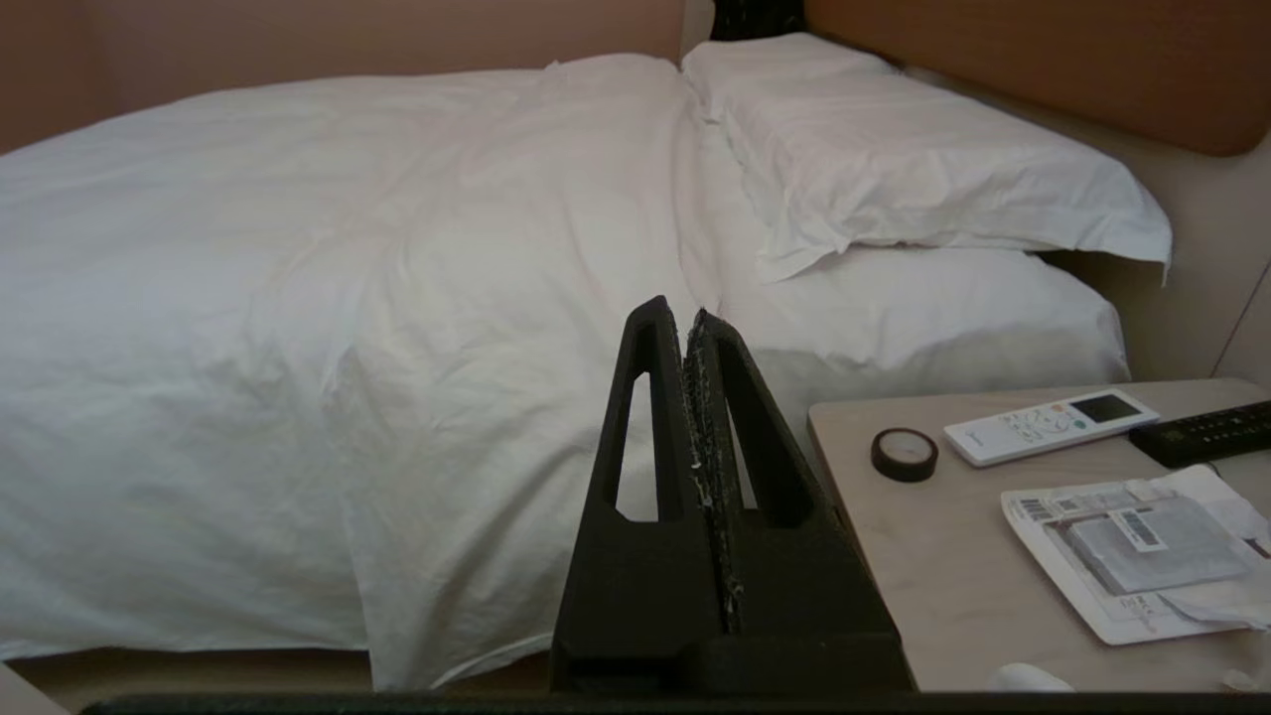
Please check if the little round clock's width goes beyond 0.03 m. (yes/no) yes
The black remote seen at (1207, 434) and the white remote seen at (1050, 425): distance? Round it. about 0.13 m
